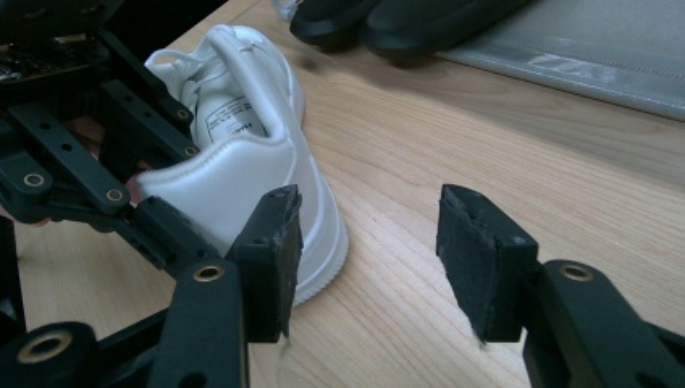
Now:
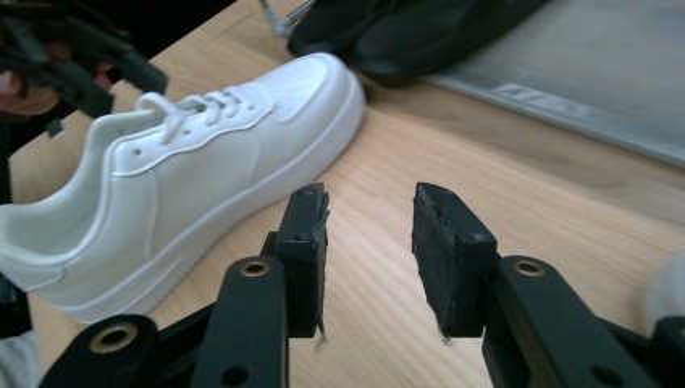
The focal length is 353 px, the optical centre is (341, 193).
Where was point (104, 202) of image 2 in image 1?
hidden
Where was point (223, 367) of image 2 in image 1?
on the gripper
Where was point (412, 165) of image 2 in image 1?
[458, 147]
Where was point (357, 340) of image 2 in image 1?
[414, 361]
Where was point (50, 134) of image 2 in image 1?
hidden
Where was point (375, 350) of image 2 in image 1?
[439, 373]
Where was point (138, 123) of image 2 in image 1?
moved
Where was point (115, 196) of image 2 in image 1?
hidden
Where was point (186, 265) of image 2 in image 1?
hidden
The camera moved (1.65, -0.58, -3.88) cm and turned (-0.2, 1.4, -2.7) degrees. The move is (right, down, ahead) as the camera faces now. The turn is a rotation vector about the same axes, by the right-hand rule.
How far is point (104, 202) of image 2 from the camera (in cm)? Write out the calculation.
In image 1: hidden, so can't triangulate
Depth ≈ 20.1 cm
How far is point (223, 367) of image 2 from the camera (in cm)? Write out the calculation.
In image 1: it moves with the camera, so can't triangulate
Depth ≈ 4.8 cm
